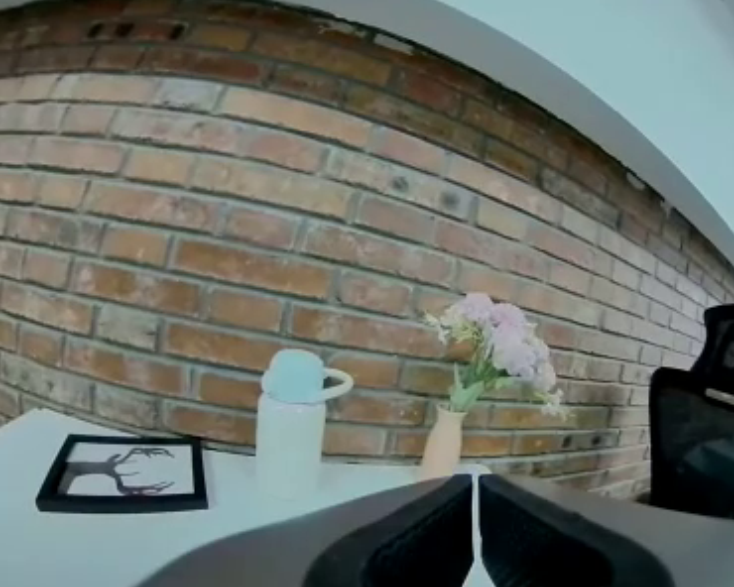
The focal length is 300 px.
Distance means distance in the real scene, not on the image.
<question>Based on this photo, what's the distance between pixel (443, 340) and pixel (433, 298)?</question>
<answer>12.9 cm.</answer>
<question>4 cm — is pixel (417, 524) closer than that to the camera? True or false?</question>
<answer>False.</answer>
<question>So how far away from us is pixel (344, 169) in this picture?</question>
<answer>44.9 cm.</answer>
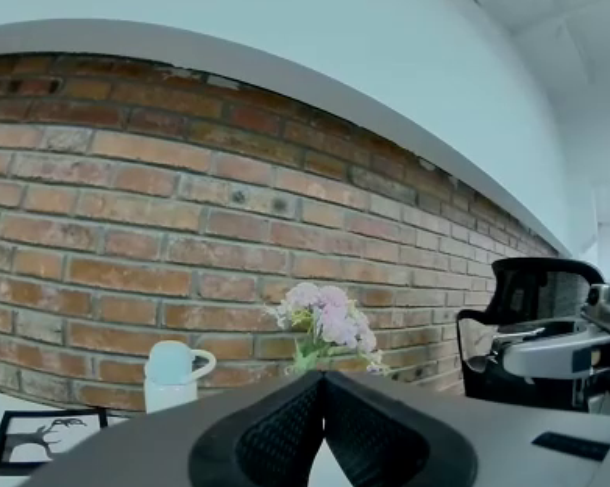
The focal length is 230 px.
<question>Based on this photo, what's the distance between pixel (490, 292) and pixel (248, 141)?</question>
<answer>104.3 cm.</answer>
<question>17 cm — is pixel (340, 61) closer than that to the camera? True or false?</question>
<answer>False.</answer>
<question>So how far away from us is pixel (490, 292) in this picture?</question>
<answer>81.2 cm.</answer>
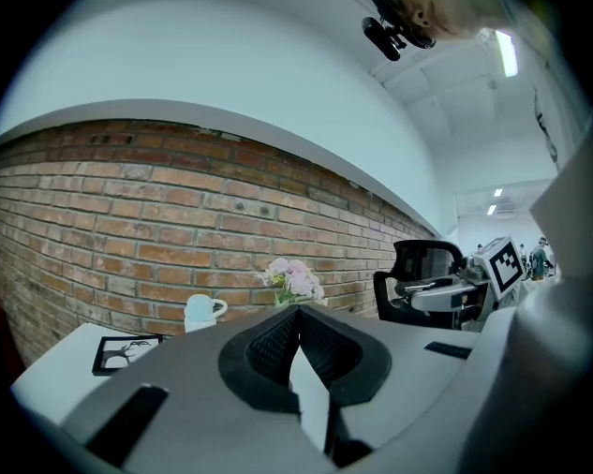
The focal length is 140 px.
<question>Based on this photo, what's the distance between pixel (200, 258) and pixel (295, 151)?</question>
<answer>46.8 cm.</answer>
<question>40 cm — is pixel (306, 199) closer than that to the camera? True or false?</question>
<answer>False.</answer>
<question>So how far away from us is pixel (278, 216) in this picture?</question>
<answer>48.9 cm.</answer>
